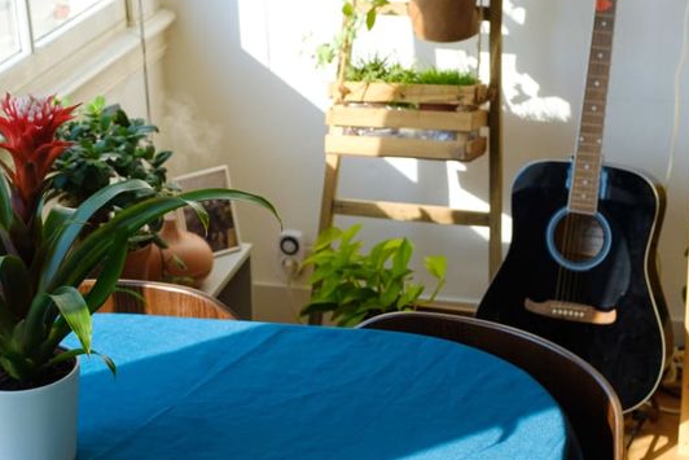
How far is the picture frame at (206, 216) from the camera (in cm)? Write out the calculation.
Endpoints: (199, 170), (219, 255)
Actual span ≈ 22.4 cm
Apparent span = √((219 - 199)² + (255 - 170)²) = 87 px
Focal length ≈ 1360 px
Depth = focal length · actual span / apparent span = 1360 · 22.4 / 87 = 350.2 cm
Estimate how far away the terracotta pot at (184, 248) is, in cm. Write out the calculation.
Endpoints: (183, 209), (183, 284)
Actual span ≈ 16.6 cm
Apparent span = 284 - 209 = 75 px
Depth = focal length · actual span / apparent span = 1360 · 16.6 / 75 = 301.0 cm
